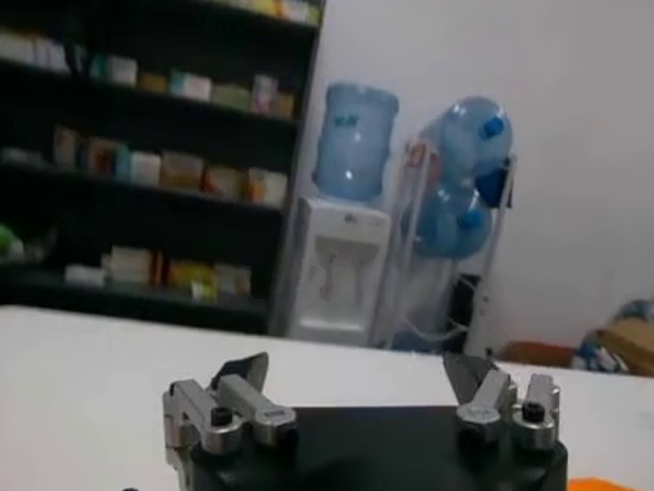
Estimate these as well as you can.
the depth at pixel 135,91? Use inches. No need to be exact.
approx. 63 in
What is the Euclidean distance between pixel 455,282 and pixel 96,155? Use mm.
approx. 1523 mm
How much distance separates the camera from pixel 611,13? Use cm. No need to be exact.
approx. 200 cm
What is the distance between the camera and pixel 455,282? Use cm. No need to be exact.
approx. 207 cm
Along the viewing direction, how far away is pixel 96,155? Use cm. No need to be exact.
approx. 172 cm
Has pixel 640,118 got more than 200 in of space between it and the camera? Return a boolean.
false
